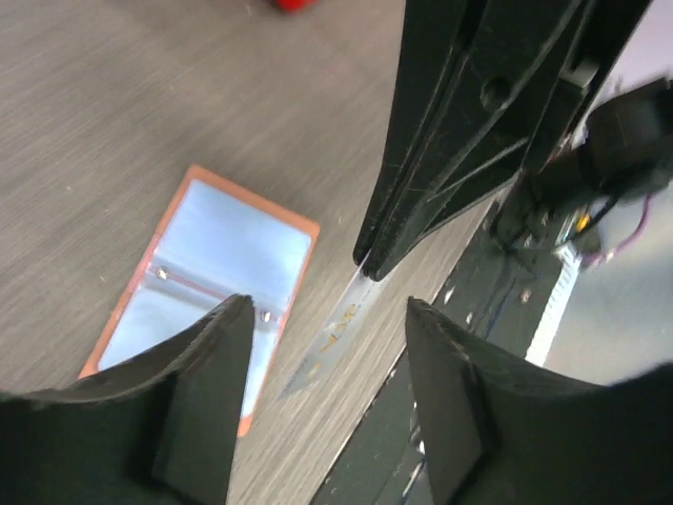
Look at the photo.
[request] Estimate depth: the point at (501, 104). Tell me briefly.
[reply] The point at (501, 104) is at a depth of 4.7 in.
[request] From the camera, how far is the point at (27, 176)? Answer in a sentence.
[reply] The picture puts the point at (27, 176) at a depth of 9.9 in.
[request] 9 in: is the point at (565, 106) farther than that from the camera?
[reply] No
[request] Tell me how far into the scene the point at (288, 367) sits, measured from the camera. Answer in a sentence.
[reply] The camera sees the point at (288, 367) at a depth of 11.3 in.
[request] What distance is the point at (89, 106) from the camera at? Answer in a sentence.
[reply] The distance between the lens and the point at (89, 106) is 11.0 in.
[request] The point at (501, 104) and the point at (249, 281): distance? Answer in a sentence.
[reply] The point at (501, 104) and the point at (249, 281) sit about 8.2 in from each other.
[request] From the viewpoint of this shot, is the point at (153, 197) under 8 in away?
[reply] No
